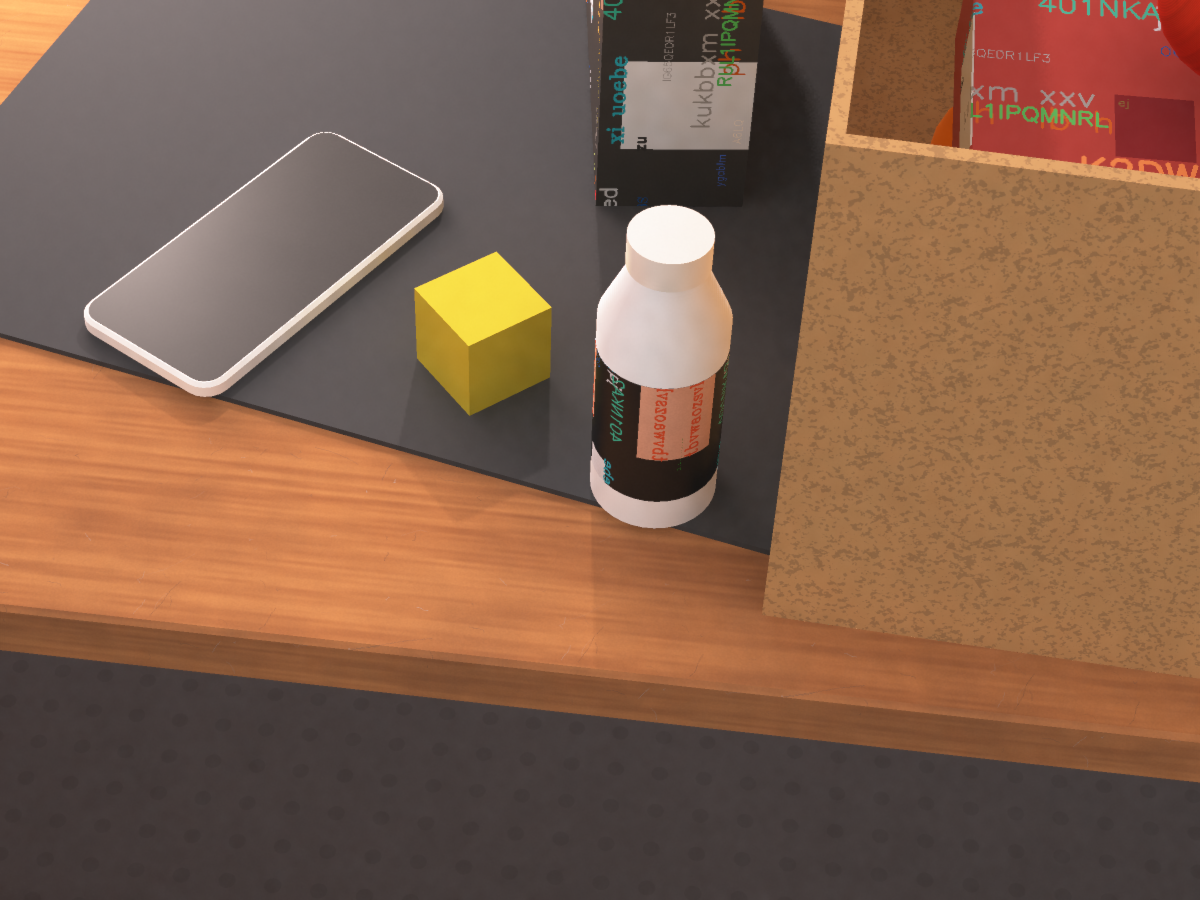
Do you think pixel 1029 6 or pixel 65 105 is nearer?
pixel 1029 6

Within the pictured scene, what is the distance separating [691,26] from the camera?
894 mm

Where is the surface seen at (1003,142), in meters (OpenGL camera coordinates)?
(0.148, 0.113, -0.824)

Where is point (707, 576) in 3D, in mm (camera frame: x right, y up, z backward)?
(40, -47, -828)

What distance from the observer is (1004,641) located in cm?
80.6

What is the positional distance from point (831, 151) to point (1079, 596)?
0.211 meters

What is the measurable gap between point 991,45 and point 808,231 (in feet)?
0.449

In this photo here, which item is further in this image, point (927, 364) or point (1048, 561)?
point (1048, 561)

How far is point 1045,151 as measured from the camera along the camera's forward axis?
32.34 inches

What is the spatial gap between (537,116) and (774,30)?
12.9 centimetres

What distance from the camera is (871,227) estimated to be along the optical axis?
0.676 meters

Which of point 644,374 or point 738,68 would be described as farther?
point 738,68

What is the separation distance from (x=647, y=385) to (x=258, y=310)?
19.5cm

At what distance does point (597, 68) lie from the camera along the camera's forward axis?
941mm

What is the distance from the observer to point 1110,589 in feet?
2.547

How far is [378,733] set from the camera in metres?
1.708

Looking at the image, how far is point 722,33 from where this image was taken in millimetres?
897
